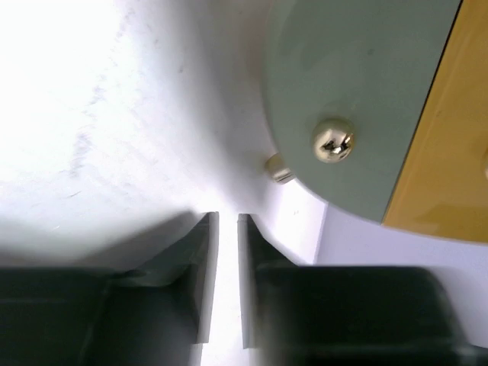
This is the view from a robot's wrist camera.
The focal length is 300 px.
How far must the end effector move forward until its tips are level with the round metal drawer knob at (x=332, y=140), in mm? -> around 31 mm
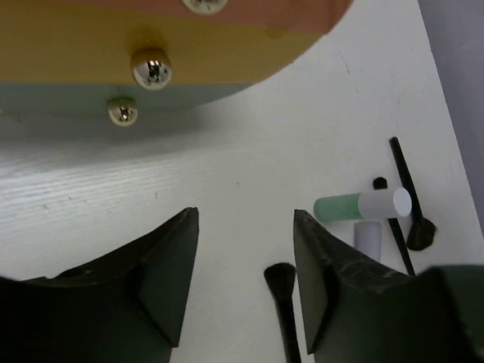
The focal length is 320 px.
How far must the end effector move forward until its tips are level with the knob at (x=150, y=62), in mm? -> around 77 mm
